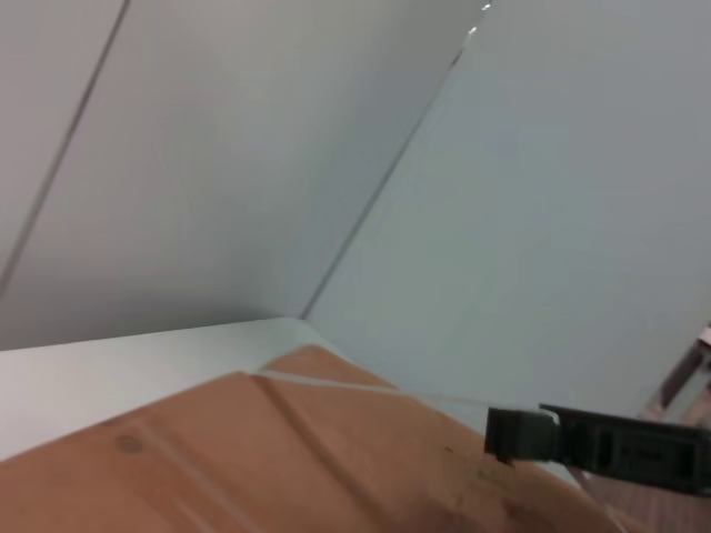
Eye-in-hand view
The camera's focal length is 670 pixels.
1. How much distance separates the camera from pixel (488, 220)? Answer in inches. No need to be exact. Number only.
29
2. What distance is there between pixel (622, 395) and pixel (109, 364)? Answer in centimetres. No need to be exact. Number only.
50
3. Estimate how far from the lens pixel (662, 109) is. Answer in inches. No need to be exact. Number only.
26
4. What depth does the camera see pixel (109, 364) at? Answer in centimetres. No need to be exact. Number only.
59
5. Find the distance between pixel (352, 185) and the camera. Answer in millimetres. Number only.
781
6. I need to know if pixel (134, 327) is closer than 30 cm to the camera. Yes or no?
No.
